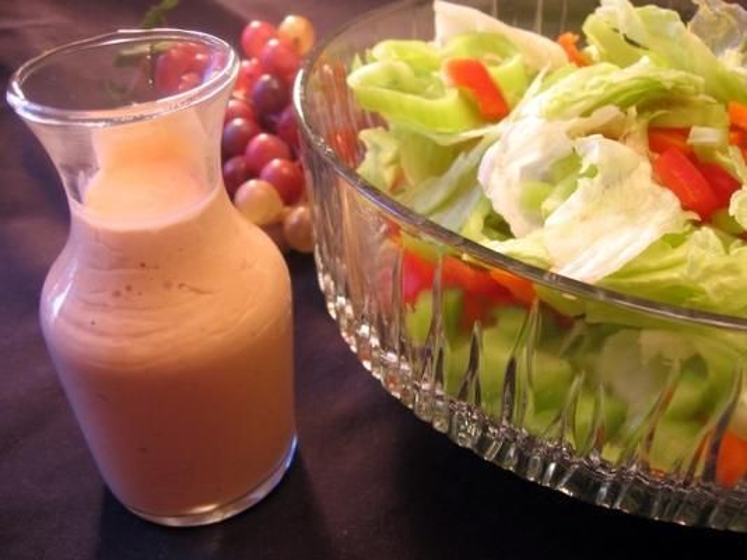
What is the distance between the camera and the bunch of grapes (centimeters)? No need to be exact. 50
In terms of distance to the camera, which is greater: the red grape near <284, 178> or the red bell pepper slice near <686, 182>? red grape
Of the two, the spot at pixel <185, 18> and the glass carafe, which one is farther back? spot at pixel <185, 18>
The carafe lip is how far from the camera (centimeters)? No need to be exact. 34
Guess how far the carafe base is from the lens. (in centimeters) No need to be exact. 36
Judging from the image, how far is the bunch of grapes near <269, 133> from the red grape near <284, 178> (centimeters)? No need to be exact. 4
